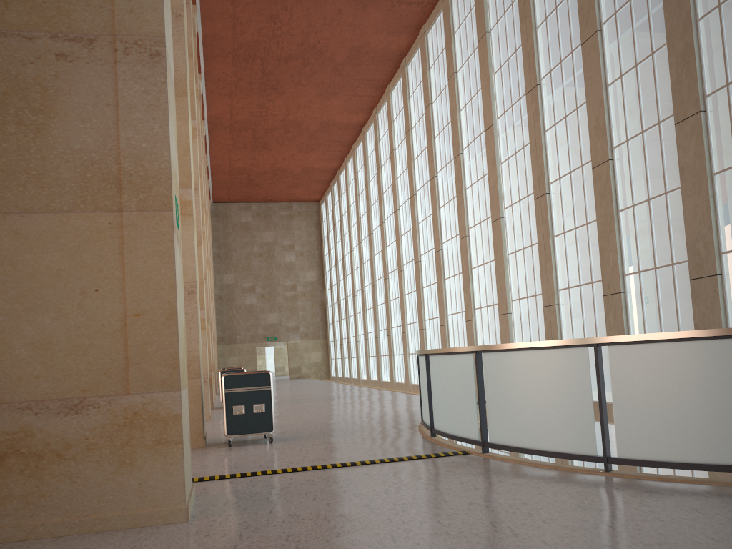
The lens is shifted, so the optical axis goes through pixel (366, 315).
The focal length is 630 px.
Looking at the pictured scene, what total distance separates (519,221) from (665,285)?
7.68 m

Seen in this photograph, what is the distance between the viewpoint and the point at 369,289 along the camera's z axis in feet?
145

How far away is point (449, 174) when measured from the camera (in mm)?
28293

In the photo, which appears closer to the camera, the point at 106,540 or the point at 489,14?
the point at 106,540

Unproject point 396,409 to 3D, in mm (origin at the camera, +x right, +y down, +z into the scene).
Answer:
(944, 2920, 19653)

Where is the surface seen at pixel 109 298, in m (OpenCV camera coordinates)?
(-2.88, -0.20, 7.09)

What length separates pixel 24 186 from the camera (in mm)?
6989

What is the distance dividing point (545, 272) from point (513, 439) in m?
11.5

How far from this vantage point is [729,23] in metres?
12.7

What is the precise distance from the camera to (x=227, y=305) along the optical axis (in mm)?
60256

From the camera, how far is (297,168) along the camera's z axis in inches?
2027

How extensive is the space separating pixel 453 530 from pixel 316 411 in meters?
15.3

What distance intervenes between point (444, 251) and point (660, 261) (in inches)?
580

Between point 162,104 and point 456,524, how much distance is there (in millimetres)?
5682

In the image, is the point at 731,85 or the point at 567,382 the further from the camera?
the point at 731,85

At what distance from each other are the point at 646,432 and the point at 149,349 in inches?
238

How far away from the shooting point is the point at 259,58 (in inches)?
1280

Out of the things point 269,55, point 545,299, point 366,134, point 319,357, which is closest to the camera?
point 545,299

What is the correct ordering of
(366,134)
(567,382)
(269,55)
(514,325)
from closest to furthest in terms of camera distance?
(567,382) → (514,325) → (269,55) → (366,134)

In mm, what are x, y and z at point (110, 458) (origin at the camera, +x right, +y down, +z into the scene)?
(-2804, 1565, 6941)

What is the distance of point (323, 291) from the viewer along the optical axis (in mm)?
62406

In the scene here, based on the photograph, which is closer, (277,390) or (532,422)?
(532,422)

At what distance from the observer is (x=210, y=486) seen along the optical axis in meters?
9.03
